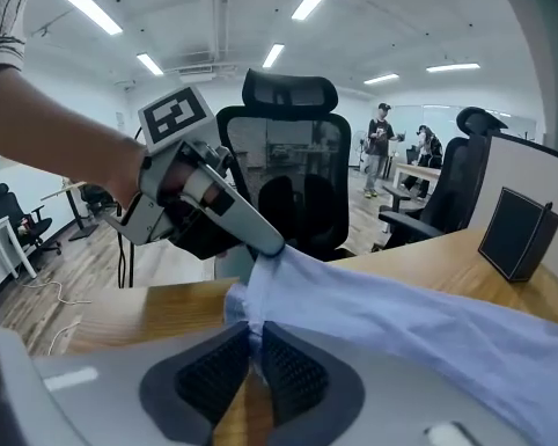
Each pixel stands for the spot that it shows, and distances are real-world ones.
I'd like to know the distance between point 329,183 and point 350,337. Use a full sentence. The distance from point 329,183 to point 350,337 is 0.638 m.
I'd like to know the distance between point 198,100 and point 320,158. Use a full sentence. The distance from point 198,100 to point 320,158 is 0.584 m.
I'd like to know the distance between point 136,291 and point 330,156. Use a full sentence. The distance from point 136,291 to point 330,156 is 0.716 m.
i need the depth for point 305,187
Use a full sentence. The distance between the lens and point 305,187 is 0.656 m.
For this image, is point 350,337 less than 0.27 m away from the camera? yes
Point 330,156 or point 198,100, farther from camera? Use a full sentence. In terms of distance to the camera, between point 330,156 and point 198,100 the larger belongs to point 330,156.
